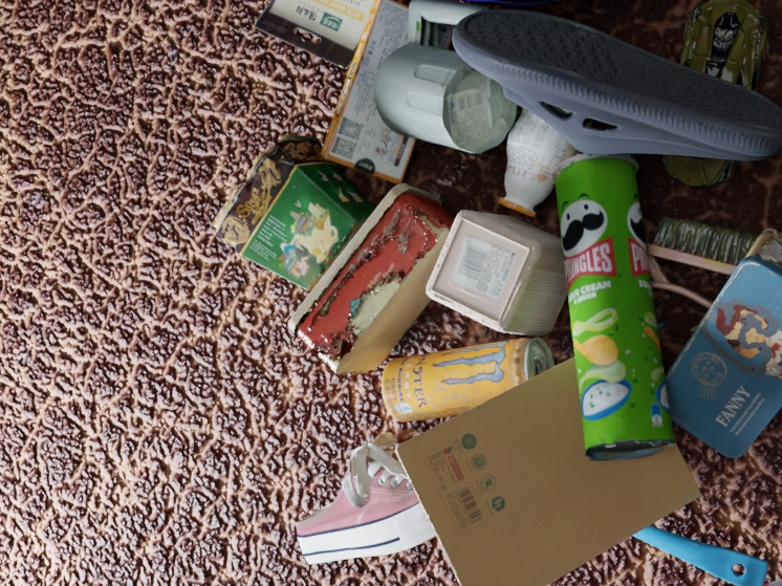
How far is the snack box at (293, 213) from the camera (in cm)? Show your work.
Edge pixels: (316, 139), (231, 247)
Physical span across the line of sight ≈ 12.7 cm
Span in pixels = √((316 - 231)² + (247 - 139)²) = 137 px
Focal length ≈ 960 px
Depth = focal length · physical span / span in pixels = 960 · 12.7 / 137 = 89.0 cm
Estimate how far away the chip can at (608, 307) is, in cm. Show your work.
Edge pixels: (591, 156), (631, 457)
Physical span across the line of sight ≈ 24.0 cm
Span in pixels = √((631 - 591)² + (457 - 156)²) = 304 px
Depth = focal length · physical span / span in pixels = 960 · 24.0 / 304 = 75.8 cm
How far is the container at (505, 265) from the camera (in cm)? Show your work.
Edge pixels: (442, 248), (565, 299)
Physical span across the line of sight ≈ 11.2 cm
Span in pixels = √((565 - 442)² + (299 - 248)²) = 133 px
Depth = focal length · physical span / span in pixels = 960 · 11.2 / 133 = 80.8 cm
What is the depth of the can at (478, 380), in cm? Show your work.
Edge pixels: (381, 394), (554, 364)
Physical span across the line of sight ≈ 15.2 cm
Span in pixels = √((554 - 381)² + (394 - 364)²) = 176 px
Depth = focal length · physical span / span in pixels = 960 · 15.2 / 176 = 82.9 cm
